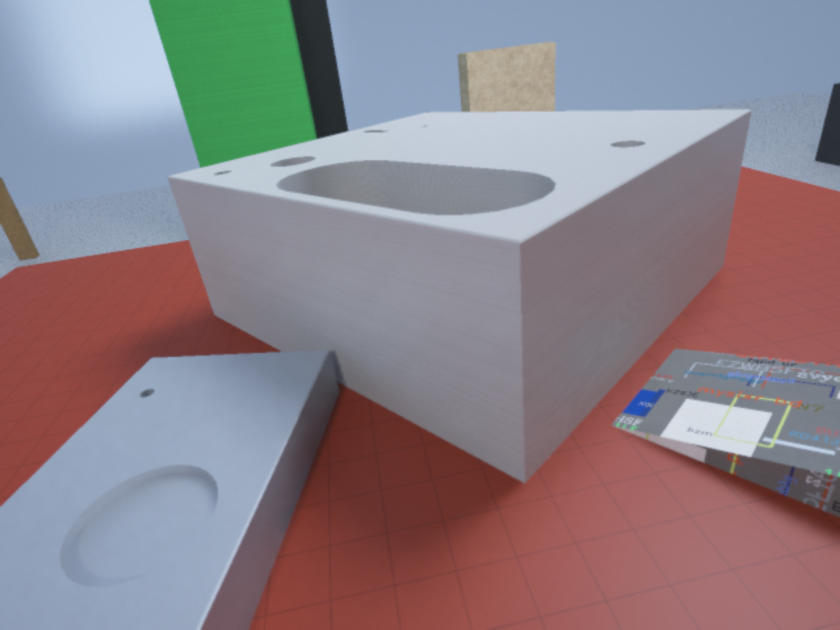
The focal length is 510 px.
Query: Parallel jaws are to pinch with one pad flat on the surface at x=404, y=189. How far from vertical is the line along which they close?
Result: 90°
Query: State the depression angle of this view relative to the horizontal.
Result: 28°
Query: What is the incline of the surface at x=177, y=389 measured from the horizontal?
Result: 0°
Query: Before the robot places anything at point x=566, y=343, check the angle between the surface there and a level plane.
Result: 90°
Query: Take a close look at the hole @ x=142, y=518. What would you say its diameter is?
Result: 1.4 inches
